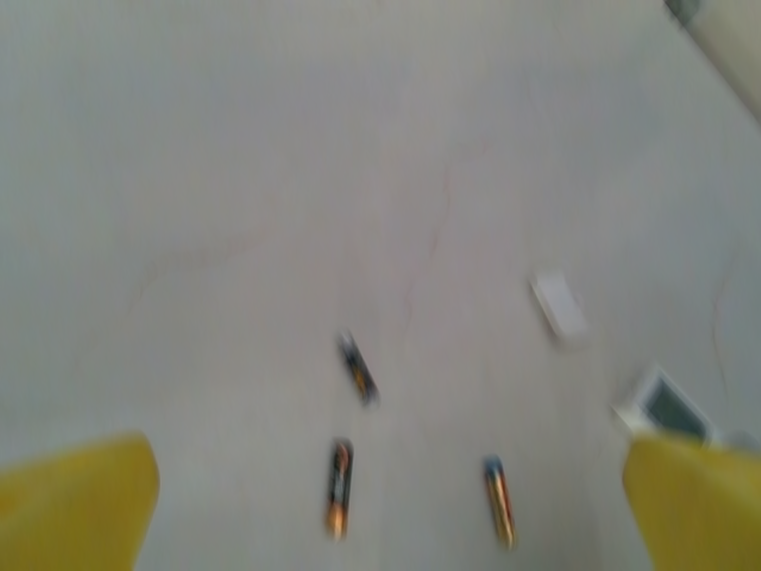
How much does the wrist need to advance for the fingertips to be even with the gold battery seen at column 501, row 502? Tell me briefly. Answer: Still 0.116m.
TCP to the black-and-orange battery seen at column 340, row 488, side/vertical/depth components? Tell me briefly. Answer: About 0.023m to the left, 0.126m down and 0.102m forward.
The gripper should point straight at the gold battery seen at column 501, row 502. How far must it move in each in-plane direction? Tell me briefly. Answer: You'd go 0.066m to the right and 0.154m down.
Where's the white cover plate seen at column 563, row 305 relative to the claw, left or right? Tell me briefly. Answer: Pretty sure it's right.
